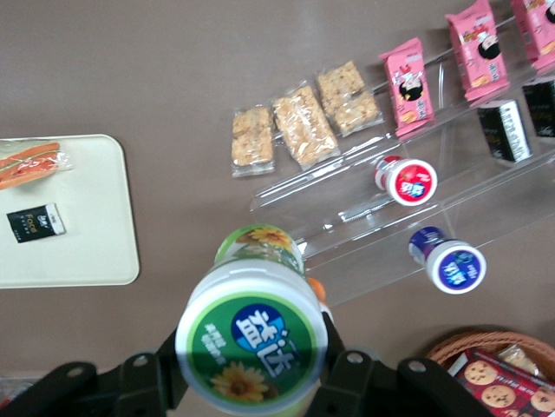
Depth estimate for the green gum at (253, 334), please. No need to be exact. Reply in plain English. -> The depth is 116 millimeters.
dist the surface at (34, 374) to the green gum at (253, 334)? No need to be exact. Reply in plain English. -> 779 millimeters or so.
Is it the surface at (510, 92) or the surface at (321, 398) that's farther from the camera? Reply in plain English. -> My answer is the surface at (510, 92).
